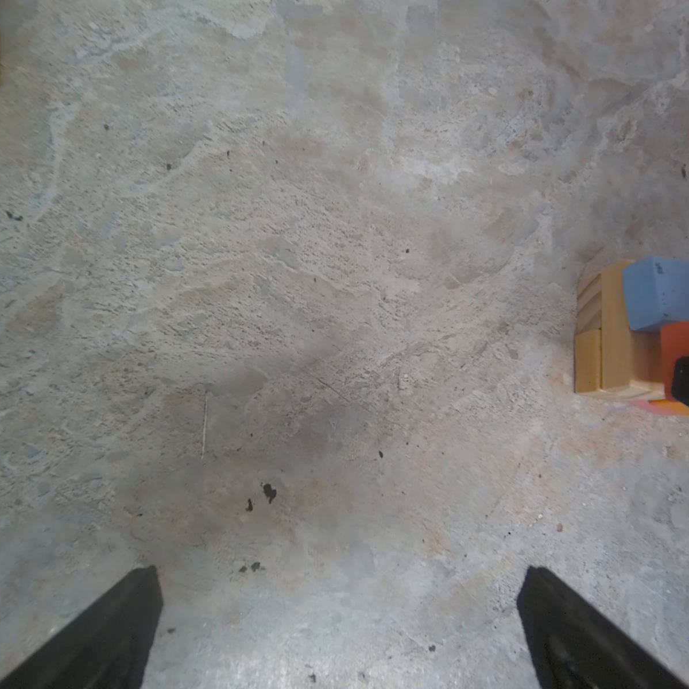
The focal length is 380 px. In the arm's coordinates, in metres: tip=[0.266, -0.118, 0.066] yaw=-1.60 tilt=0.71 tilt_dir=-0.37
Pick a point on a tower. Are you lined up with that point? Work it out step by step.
Tower: at (610, 340)
Where the gripper would land if lowered straight down: (292, 537)
Offset right in the picture ≈ 0.150 m
Offset up in the picture ≈ 0.079 m
Picture right, in the arm's axes = (cos(yaw), sin(yaw)) = (cos(-1.60), sin(-1.60)) = (-0.029, -1.000)
Picture up, in the arm's axes = (-sin(yaw), cos(yaw)) = (1.000, -0.029)
Move = offset right * picture right + offset up * picture up = 0.150 * (-0.029, -1.000) + 0.079 * (1.000, -0.029) = (0.075, -0.152) m
Goal = tip + move = (0.266, -0.118) + (0.075, -0.152) = (0.341, -0.270) m
Length of the move = sqrt(0.075^2 + (-0.152)^2) = 0.169 m
Lined up (within 0.02 m)? 0.169 >= 0.02, so no
